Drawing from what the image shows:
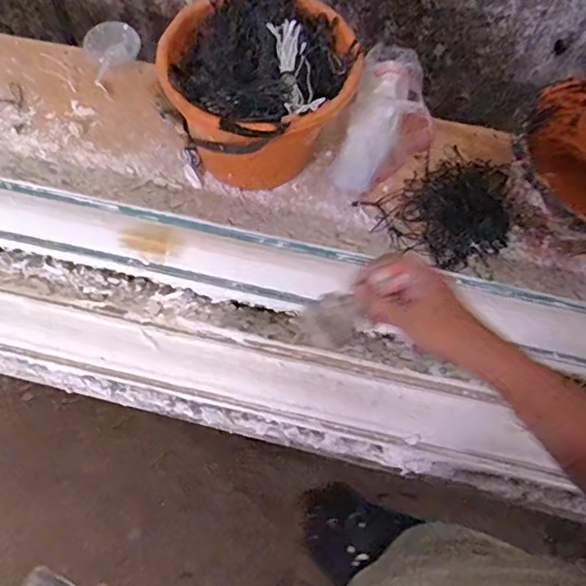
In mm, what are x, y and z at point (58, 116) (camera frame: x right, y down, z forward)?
(-416, -314, 894)

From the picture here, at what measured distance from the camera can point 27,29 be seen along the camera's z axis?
1.539m

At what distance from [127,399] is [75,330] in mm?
123

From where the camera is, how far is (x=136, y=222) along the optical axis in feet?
2.475

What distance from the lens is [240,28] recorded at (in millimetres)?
734

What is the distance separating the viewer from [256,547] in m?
1.417

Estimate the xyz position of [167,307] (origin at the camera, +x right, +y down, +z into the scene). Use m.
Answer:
(-0.181, 0.021, 0.736)

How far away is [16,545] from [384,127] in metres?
1.478

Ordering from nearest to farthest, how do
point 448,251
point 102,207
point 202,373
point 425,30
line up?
point 202,373 → point 102,207 → point 448,251 → point 425,30

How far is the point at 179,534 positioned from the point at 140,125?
1.113m

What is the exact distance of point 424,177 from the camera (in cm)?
89.7

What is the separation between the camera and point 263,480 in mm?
1478

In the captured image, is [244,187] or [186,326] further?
[244,187]

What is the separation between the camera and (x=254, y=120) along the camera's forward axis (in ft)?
2.212

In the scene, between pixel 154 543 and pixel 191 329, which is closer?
pixel 191 329

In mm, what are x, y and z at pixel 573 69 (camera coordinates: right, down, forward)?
(698, -564, 1418)

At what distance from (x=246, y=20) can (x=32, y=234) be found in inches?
17.04

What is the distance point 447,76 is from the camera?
1.462m

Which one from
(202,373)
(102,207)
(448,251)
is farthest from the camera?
(448,251)

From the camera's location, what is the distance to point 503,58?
1417 millimetres

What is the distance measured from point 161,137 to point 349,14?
0.686 m

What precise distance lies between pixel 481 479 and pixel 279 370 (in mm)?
295

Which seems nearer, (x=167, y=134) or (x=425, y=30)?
(x=167, y=134)
